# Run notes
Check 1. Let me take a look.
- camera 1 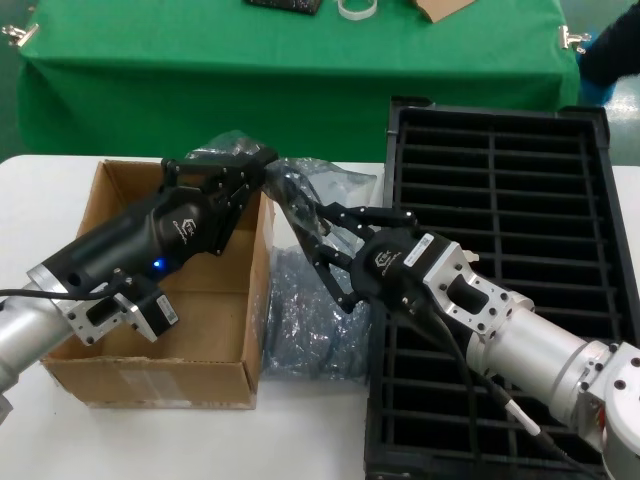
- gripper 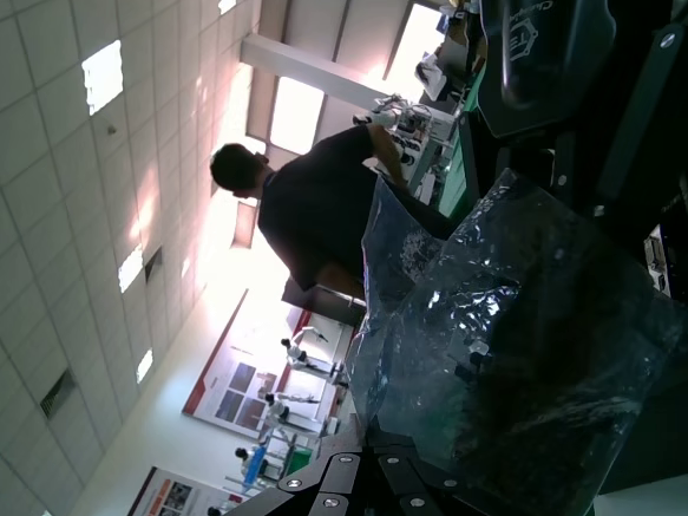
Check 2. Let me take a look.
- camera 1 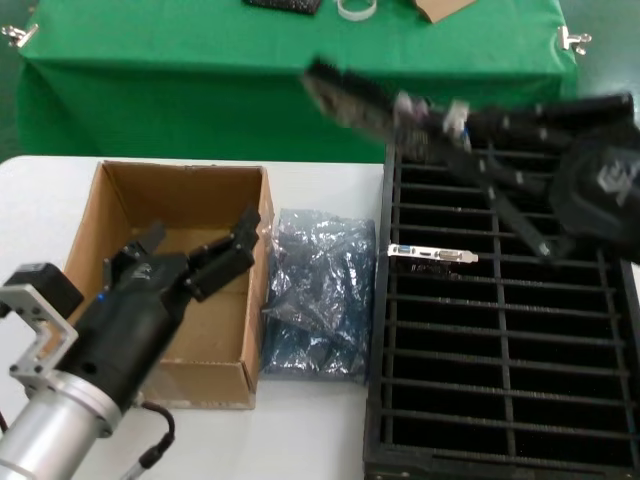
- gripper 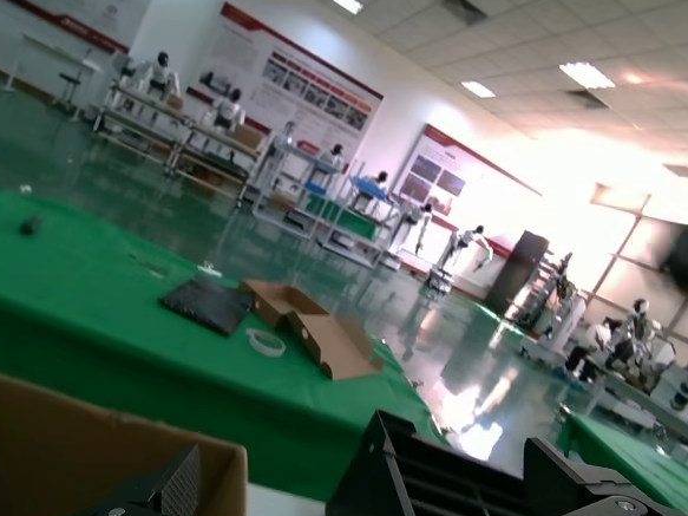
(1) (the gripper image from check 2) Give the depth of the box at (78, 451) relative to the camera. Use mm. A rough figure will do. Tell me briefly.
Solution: Maybe 376 millimetres.
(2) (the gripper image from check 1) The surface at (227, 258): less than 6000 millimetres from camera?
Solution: No
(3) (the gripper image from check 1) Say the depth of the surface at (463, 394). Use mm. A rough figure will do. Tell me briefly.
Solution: About 167 millimetres from the camera.
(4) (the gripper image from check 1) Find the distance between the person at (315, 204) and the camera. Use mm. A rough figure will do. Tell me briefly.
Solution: I'd say 1561 millimetres.
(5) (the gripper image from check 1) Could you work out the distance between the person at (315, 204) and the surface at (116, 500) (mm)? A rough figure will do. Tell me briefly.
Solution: I'd say 6090 millimetres.
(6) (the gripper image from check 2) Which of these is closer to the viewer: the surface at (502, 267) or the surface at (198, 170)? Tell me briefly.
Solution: It looks like the surface at (198, 170) is nearer.
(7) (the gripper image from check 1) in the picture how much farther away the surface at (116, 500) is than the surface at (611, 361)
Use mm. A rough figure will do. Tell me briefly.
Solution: Something like 5681 millimetres.
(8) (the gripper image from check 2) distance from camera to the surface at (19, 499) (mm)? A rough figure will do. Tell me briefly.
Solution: Close to 379 millimetres.
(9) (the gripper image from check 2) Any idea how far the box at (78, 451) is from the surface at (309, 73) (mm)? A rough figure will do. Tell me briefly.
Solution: Estimated: 7832 millimetres.
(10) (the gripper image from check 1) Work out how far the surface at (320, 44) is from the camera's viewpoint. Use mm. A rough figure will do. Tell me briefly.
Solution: I'd estimate 6593 millimetres.
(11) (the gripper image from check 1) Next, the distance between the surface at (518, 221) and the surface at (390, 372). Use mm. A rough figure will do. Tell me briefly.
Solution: Looks like 76 millimetres.
